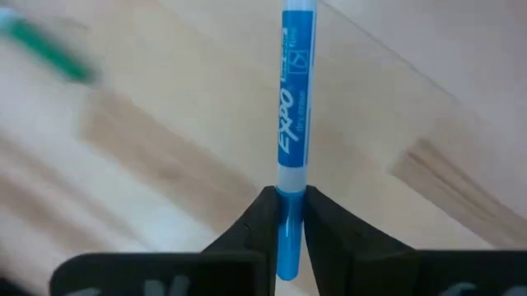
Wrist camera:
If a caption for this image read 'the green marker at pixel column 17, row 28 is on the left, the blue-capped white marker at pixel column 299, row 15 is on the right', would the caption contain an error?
no

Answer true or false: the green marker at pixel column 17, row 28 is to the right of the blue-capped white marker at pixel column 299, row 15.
false

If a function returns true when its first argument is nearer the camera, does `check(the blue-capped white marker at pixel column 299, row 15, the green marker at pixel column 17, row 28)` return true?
yes

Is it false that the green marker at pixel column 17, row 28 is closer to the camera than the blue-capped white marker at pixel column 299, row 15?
yes

